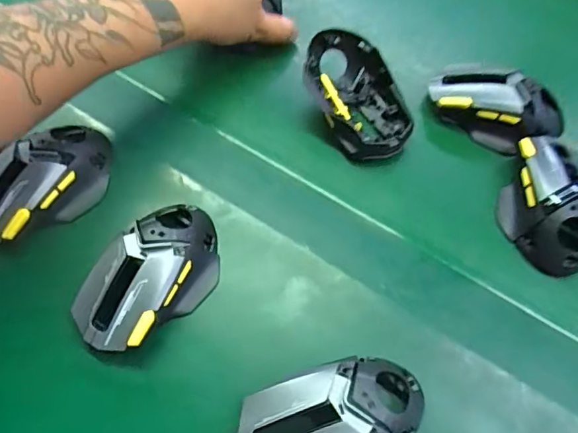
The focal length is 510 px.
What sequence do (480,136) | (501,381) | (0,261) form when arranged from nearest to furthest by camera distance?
(501,381)
(0,261)
(480,136)

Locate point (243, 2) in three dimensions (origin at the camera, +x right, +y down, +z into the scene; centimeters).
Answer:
(-3.8, -17.6, 42.2)

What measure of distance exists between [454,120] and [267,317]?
0.232 meters

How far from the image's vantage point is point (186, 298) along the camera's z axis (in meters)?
0.368

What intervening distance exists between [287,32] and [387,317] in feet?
0.909

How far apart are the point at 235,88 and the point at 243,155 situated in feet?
0.287

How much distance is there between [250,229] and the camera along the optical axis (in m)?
0.397

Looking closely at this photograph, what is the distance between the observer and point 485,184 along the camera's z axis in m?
0.423

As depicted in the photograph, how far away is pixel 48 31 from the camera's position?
0.324 m

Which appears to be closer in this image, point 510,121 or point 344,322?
point 344,322

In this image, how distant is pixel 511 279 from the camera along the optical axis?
38.9 cm

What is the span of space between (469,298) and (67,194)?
31.3cm

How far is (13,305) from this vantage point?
37.7 cm

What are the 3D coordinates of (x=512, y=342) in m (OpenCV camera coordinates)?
(0.155, 0.088, 0.356)

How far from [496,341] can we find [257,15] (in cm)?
32.1

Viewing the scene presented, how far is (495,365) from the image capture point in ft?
1.151

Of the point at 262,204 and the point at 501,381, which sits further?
the point at 262,204

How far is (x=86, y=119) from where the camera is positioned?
435 mm

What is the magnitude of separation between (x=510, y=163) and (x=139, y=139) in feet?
1.028

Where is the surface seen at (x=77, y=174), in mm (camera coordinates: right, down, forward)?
(-162, -32, 392)

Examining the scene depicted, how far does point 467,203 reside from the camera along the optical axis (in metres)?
0.420

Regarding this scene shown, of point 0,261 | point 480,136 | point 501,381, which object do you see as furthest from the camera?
point 480,136
